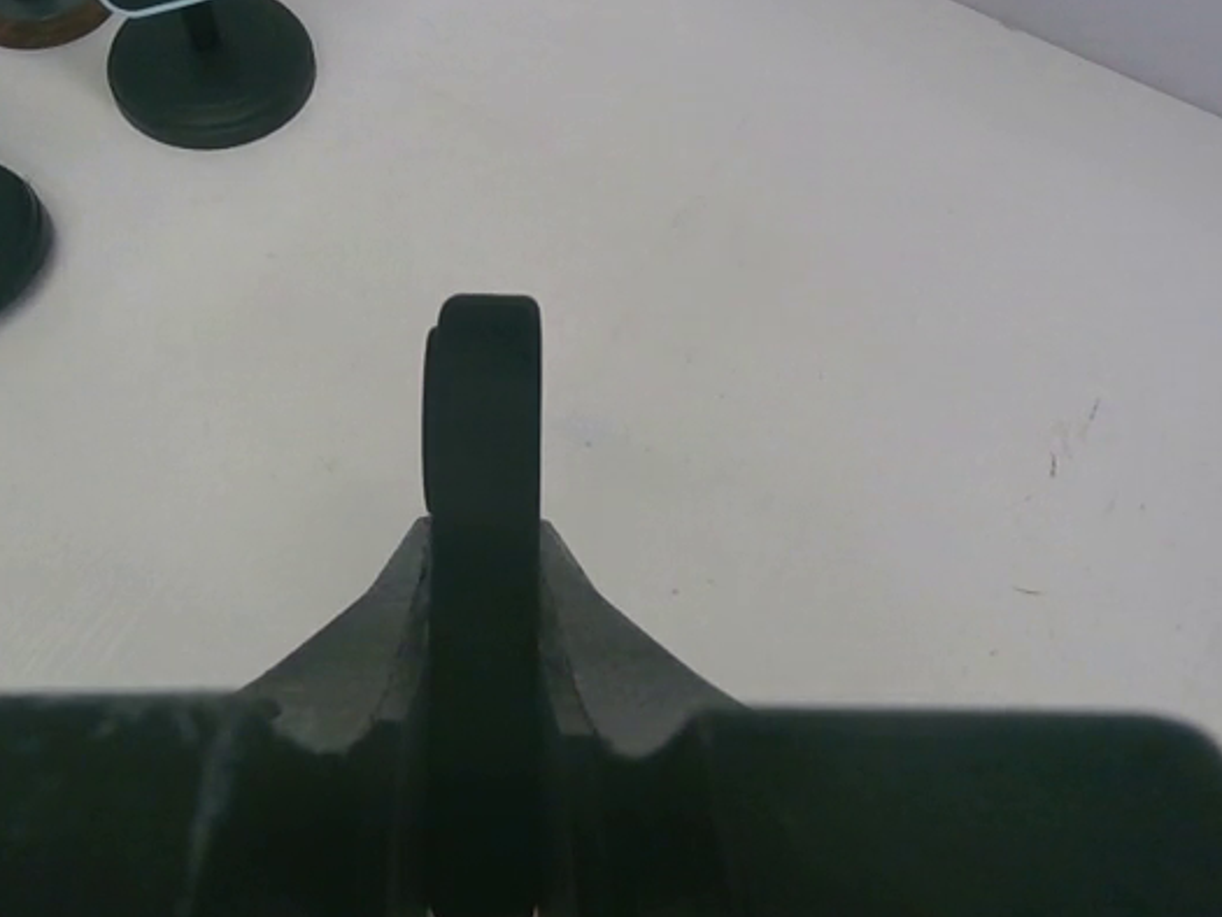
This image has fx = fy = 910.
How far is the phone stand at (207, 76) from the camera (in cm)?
48.9
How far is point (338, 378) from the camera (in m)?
0.431
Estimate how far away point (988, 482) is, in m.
0.428
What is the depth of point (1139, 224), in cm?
50.3
